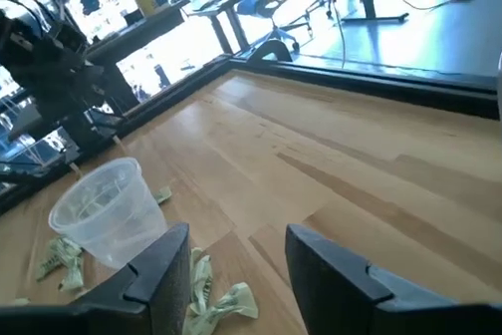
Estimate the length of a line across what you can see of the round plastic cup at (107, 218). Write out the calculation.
Actual span ≈ 8.1 cm
Edges: (77, 243), (146, 186)
Span in the image = √((146 − 77)² + (243 − 186)²) = 89 px
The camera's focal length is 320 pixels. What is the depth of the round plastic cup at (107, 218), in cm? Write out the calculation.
Depth = focal length × actual span ÷ span in the image = 320 × 8.1 ÷ 89 = 29.1 cm
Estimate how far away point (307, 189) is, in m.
0.318
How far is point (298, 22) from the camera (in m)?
3.084
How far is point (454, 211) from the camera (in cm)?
23.0
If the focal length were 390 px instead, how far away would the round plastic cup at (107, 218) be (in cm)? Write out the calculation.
Depth = focal length × actual span ÷ span in the image = 390 × 8.1 ÷ 89 = 35.5 cm
